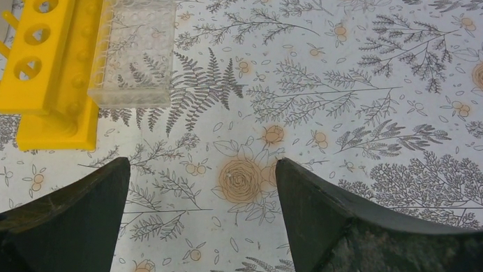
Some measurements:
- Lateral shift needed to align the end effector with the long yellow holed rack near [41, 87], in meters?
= left 0.121
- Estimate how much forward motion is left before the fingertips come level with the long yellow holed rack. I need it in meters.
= 0.086
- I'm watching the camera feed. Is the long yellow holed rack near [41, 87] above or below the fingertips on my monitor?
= above
